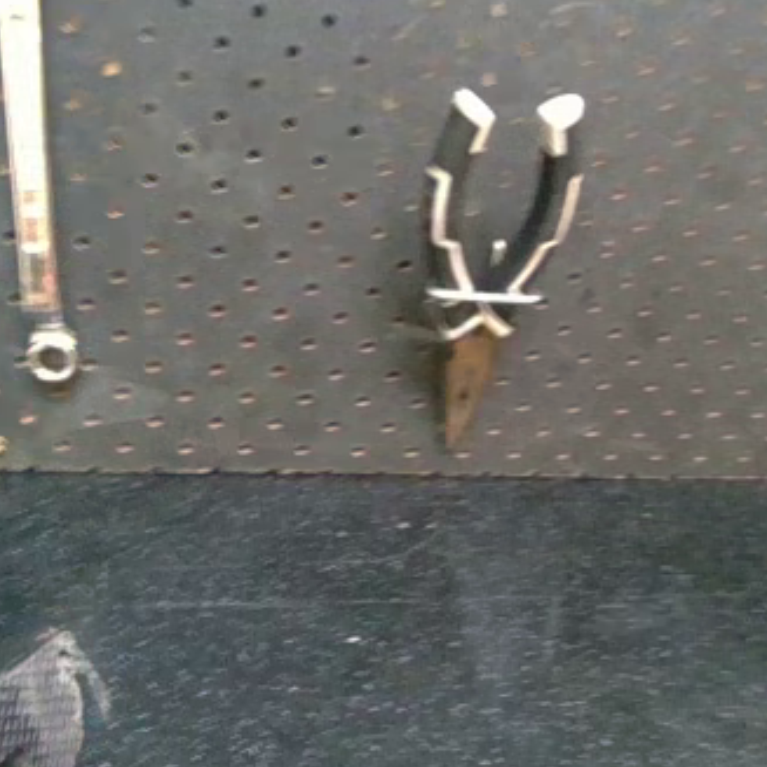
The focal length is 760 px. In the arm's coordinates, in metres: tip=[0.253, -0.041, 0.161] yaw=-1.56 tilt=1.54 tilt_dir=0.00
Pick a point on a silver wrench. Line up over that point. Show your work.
Silver wrench: at (24, 167)
Going straight down, the gripper lands: below the picture
Gap right in the picture ≈ -0.162 m
Gap up in the picture ≈ 0.205 m
Picture right, in the arm's axes = (cos(yaw), sin(yaw)) = (cos(-1.56), sin(-1.56)) = (0.011, -1.000)
Picture up, in the arm's axes = (-sin(yaw), cos(yaw)) = (1.000, 0.011)
Move = gap right × picture right + gap up × picture up = -0.162 × (0.011, -1.000) + 0.205 × (1.000, 0.011) = (0.203, 0.164) m
New position = tip + move = (0.253, -0.041) + (0.203, 0.164) = (0.456, 0.123) m
Length of the move = √(0.203² + 0.164²) = 0.261 m
Lined up before moving (within 0.02 m)? 0.261 ≥ 0.02, so no
